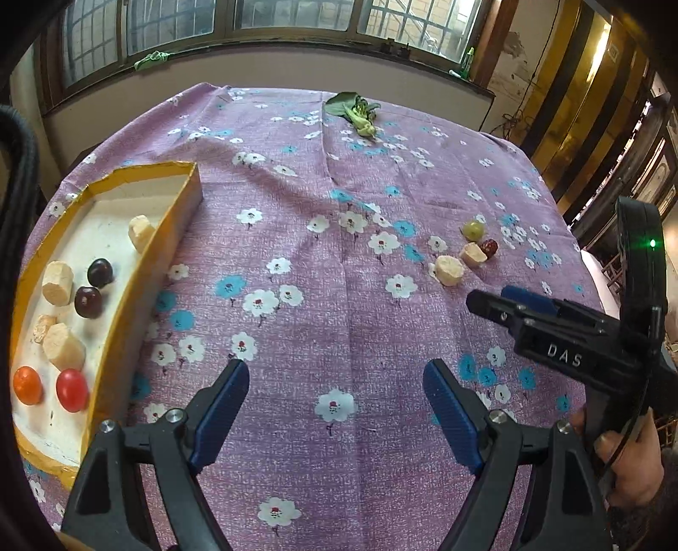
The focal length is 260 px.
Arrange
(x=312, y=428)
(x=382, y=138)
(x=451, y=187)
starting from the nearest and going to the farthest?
(x=312, y=428)
(x=451, y=187)
(x=382, y=138)

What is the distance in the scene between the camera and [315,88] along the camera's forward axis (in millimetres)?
946

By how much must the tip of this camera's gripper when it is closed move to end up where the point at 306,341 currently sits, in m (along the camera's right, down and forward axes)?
(-0.020, 0.000, 0.050)

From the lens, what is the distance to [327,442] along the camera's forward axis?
14.5cm

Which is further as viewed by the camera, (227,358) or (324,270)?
(324,270)

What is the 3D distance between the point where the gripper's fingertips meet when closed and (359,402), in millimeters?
53

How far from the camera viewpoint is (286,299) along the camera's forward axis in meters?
0.194

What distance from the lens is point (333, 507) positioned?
121mm

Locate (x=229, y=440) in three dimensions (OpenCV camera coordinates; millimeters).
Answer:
(-67, 93, 135)

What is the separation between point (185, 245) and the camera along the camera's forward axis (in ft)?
0.686

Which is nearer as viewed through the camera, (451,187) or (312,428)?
(312,428)

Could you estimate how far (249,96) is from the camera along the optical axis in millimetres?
445

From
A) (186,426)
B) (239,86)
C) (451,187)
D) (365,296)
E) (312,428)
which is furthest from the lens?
(239,86)

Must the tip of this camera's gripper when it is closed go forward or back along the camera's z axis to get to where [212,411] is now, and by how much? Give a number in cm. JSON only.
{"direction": "back", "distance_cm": 5.6}

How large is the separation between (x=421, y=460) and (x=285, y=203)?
0.254 meters

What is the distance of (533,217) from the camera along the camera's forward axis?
35.1 cm

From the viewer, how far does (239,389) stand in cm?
10.1

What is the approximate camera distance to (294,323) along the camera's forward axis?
185 millimetres

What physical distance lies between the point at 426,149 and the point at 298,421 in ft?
1.492

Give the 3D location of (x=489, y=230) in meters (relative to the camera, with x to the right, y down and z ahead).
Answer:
(0.200, -0.080, 0.289)

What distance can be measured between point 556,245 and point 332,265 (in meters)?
0.397

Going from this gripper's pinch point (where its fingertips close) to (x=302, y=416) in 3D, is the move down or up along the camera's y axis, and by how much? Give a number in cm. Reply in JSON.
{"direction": "down", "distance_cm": 4.5}

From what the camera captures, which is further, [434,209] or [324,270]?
[434,209]

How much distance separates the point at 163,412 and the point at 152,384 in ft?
0.073

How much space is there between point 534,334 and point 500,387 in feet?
0.338

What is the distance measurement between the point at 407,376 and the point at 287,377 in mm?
85

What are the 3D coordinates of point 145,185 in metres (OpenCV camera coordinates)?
(-0.218, -0.122, 0.222)
